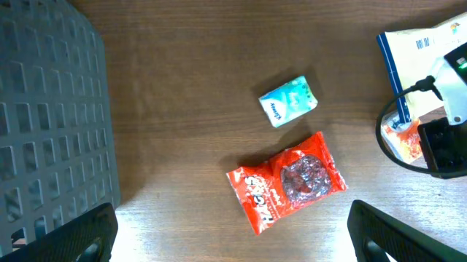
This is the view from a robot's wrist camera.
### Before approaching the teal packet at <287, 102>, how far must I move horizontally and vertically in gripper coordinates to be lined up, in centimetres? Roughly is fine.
Right 8 cm, down 5 cm.

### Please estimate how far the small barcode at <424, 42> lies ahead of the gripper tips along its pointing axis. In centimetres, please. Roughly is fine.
29 cm.

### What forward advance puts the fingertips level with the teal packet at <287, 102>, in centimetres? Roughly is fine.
27 cm.

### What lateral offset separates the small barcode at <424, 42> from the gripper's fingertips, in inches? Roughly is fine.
Right 11 in.

